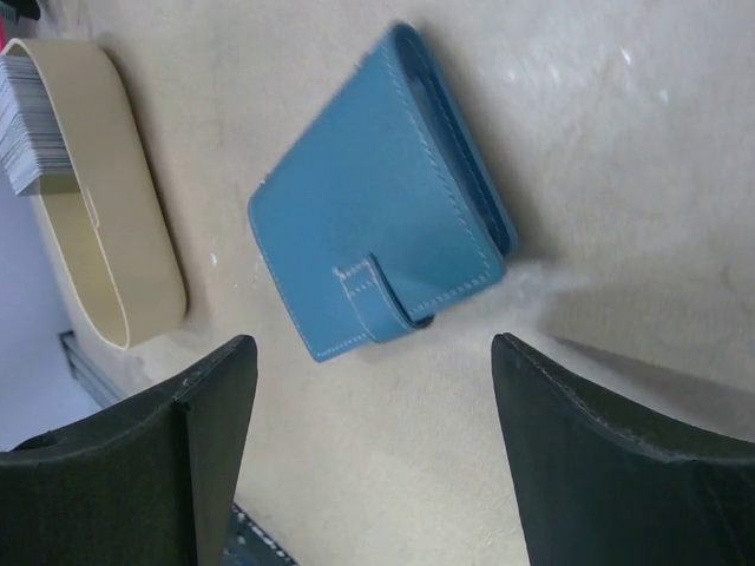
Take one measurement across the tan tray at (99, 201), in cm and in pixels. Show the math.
Real span ~ 17.5 cm
Edges: (48, 40), (139, 342)
Span in the image = sqrt((139 - 48)**2 + (342 - 40)**2) = 315 px
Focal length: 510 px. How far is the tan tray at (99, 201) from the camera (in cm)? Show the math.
Distance = focal length * real span / span in the image = 510 * 17.5 / 315 = 28.3 cm
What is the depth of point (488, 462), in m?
0.191
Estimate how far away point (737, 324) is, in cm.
11.7
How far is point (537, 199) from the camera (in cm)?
14.1
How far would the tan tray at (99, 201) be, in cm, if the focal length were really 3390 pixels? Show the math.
Distance = focal length * real span / span in the image = 3390 * 17.5 / 315 = 188.3 cm
